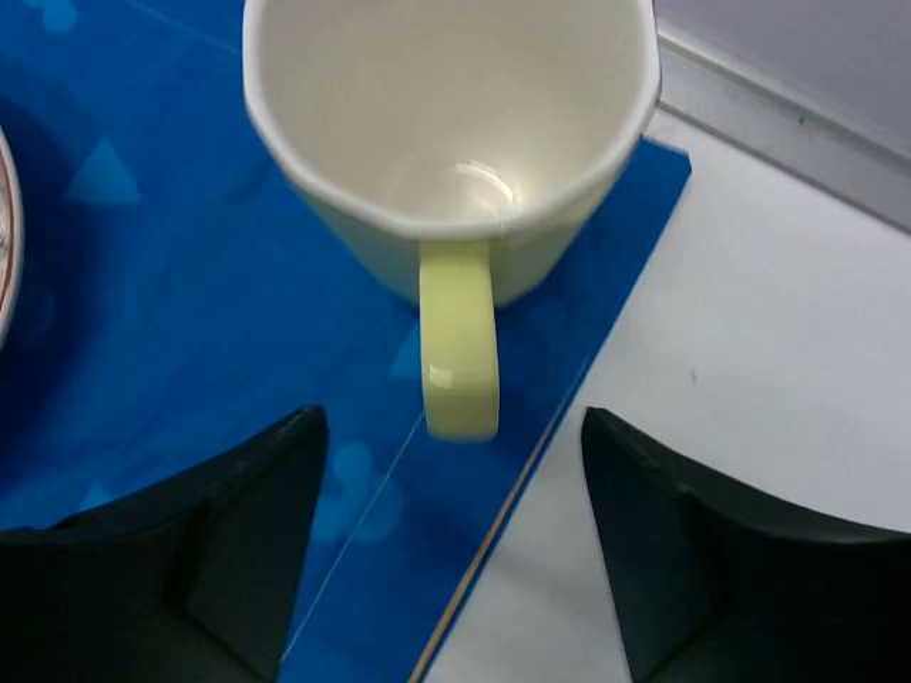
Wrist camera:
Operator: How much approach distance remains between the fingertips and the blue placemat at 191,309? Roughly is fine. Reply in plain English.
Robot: That'd be 0.07 metres.
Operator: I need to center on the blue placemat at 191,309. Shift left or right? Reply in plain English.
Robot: Left, I think.
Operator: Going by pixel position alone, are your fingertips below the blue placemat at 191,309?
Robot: Yes.
